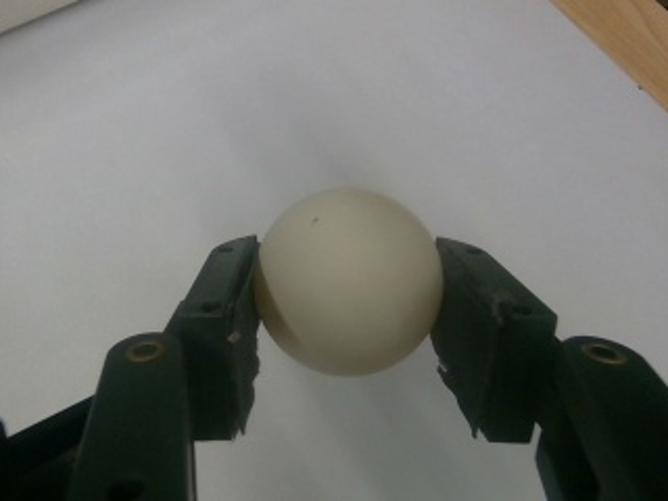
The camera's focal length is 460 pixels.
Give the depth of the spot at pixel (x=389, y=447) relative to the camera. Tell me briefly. About 20.2 cm from the camera.
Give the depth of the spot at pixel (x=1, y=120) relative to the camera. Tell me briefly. About 22.1 cm from the camera.
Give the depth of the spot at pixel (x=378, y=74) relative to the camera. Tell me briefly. About 26.4 cm from the camera.
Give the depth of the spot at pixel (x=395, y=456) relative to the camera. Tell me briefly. About 20.1 cm from the camera.
